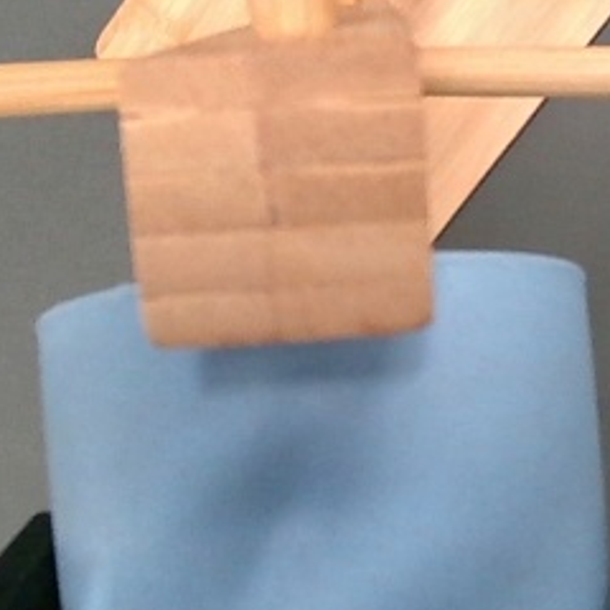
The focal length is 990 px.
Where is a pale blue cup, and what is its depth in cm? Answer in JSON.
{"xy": [334, 555], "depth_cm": 11.2}
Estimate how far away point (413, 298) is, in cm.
8.4
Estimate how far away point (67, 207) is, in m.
0.43
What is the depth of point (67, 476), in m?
0.12
